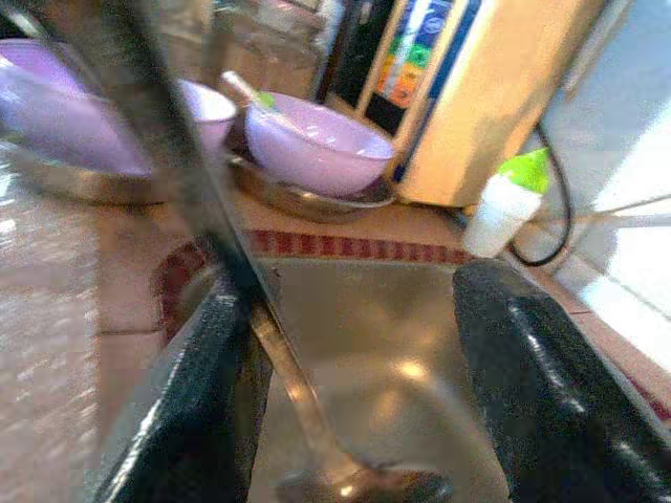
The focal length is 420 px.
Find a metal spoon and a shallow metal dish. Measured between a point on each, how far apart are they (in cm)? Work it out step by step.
Metal spoon: pixel (112, 37), depth ≈ 5.1 cm
Shallow metal dish: pixel (297, 201), depth ≈ 33.9 cm
Difference in the image plane ≈ 1.1 cm
Depth difference = 33.9 - 5.1 = 28.8 cm
Total distance = √(difference in the image plane² + depth difference²) = √(1.1² + 28.8²) = 28.8 cm
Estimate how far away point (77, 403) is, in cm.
15.3
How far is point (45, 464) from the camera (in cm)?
13.3
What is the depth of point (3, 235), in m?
0.216
